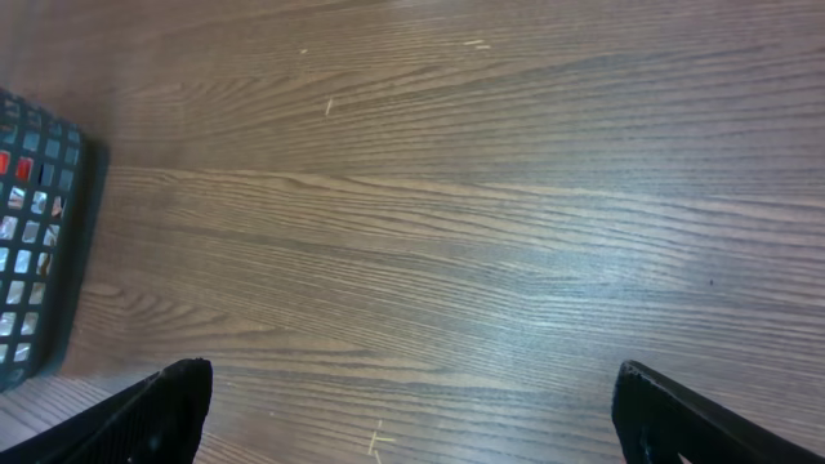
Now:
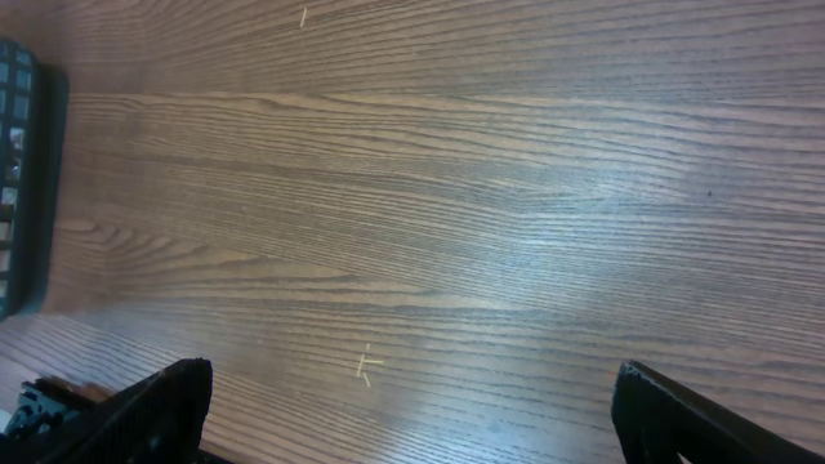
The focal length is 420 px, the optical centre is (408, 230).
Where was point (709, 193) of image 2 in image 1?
[711, 282]
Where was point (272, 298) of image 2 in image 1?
[287, 370]
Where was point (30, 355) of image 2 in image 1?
[42, 419]
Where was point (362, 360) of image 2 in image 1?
[374, 437]
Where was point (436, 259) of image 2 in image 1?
[448, 337]
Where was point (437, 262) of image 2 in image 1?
[450, 340]
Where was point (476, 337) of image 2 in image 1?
[488, 417]
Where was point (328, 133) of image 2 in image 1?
[347, 212]
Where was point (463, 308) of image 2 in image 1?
[475, 388]
